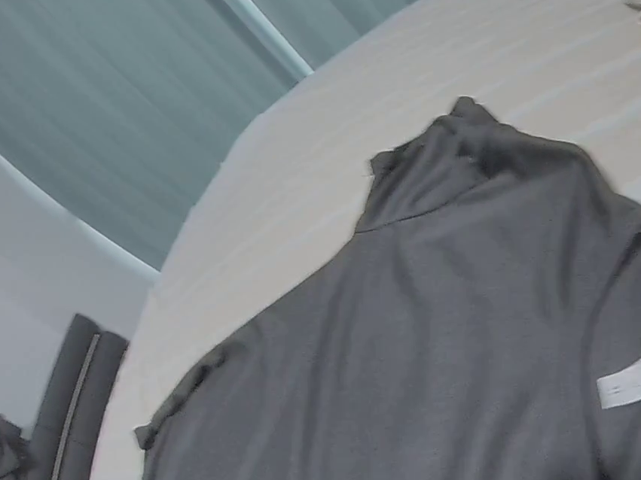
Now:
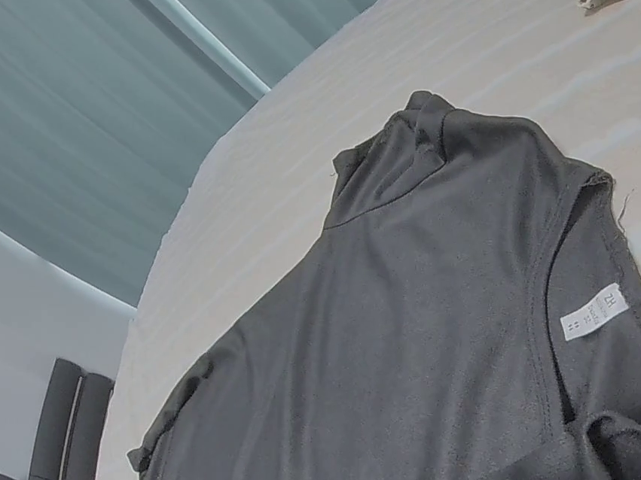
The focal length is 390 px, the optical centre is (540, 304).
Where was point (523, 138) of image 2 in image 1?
[573, 166]
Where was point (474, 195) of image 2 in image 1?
[517, 222]
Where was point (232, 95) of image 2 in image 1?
[273, 74]
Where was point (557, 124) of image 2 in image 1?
[611, 153]
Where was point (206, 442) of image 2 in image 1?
[212, 435]
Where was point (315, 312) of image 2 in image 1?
[336, 322]
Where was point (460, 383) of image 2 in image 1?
[486, 430]
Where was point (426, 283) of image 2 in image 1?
[457, 311]
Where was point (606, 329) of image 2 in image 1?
out of view
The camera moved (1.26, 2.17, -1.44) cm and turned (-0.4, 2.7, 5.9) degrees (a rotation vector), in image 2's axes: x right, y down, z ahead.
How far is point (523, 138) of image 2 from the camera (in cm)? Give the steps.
In image 1: (573, 166)
Lens distortion: too large to triangulate
Estimated depth ≈ 23.2 cm
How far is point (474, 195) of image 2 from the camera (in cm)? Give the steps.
In image 1: (517, 222)
Lens distortion: small
With the camera's turn undone = (517, 222) rotated by (0.4, -2.7, -5.9) degrees = (490, 223)
Shift in y = 223 - 195 = 28 px
Pixels from centre = 223 - 304 = -81 px
Depth = (focal length · move down - pixels from centre · move ahead) / shift = (390 · 2.17 - (-81) · (-1.44)) / 28 = (846.3 - 116.64) / 28 = 729.66 / 28 = 26.1 cm
